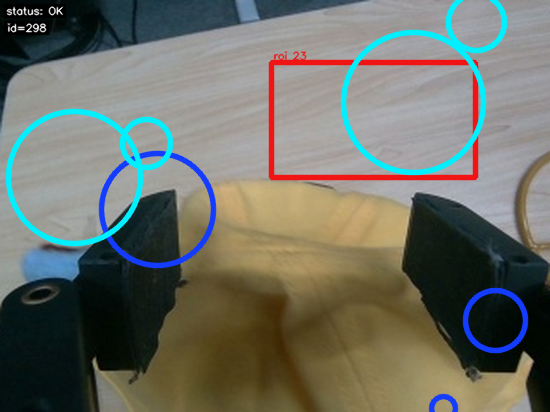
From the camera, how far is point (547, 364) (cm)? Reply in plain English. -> Roughly 6.8 cm.
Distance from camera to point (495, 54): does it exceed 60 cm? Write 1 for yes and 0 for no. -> 0
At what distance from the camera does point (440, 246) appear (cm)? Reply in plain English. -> 9.0 cm.
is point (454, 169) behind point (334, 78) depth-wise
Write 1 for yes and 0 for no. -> 0
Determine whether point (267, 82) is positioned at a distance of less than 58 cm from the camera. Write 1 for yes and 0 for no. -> 1
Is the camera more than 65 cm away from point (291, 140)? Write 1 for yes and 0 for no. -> 0
